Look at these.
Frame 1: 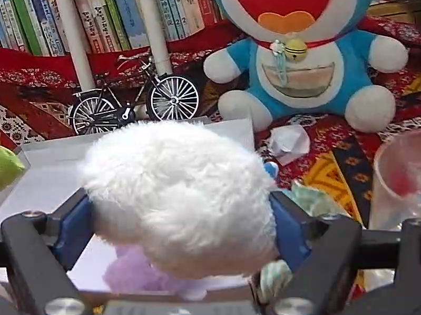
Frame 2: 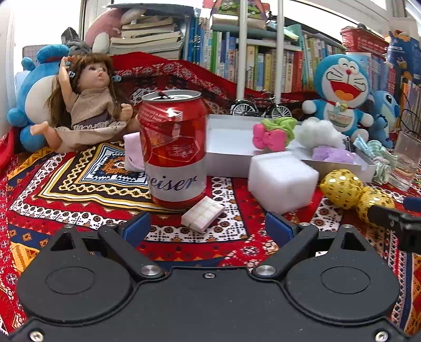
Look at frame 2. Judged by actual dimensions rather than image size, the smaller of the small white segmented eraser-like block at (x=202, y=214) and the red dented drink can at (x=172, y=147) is the small white segmented eraser-like block.
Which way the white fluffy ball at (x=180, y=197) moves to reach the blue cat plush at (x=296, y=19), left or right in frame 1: right.
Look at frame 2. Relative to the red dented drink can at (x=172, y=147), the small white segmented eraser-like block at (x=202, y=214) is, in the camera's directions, 2.5 cm right, 6.4 cm down and 2.3 cm forward.
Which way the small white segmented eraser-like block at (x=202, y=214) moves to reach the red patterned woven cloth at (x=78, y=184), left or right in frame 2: left.
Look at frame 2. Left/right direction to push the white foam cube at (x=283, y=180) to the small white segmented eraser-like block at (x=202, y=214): left.
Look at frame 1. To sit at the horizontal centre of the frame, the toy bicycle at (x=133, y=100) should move right.
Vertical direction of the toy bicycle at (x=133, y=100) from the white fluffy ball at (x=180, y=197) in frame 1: up
